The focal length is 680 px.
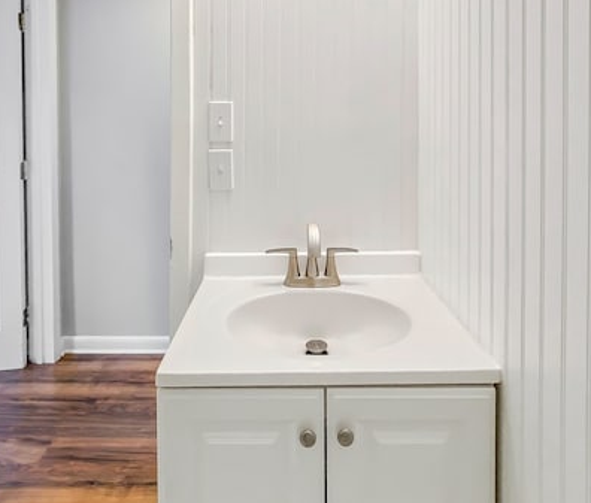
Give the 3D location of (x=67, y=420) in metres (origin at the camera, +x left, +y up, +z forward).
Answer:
(0.95, -0.70, 2.87)

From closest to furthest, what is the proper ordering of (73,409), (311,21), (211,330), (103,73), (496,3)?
1. (496,3)
2. (211,330)
3. (311,21)
4. (73,409)
5. (103,73)

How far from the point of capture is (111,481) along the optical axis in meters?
2.34

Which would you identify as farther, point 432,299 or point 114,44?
point 114,44

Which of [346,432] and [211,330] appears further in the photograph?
[211,330]

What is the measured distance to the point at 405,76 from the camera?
186cm

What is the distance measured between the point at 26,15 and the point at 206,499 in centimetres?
297

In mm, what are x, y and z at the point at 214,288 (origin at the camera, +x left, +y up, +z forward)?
(210, -96, 1754)

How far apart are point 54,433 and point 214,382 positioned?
1.86 m

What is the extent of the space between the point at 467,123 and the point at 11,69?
275cm

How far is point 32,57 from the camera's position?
3.38 meters

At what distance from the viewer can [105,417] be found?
9.51 ft

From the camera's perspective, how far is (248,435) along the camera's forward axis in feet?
3.83

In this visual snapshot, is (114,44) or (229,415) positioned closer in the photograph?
(229,415)

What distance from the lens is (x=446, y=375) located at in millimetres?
1168

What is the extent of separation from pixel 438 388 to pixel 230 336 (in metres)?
0.43

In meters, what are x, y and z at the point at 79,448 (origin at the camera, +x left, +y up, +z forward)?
(0.82, -0.75, 2.60)

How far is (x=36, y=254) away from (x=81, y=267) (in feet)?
0.89

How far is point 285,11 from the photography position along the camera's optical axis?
6.00 ft

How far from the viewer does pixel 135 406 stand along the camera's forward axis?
301cm

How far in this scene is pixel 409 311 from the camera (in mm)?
1543

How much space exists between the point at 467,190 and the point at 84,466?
70.5 inches

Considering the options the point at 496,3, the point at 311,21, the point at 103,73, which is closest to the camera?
the point at 496,3
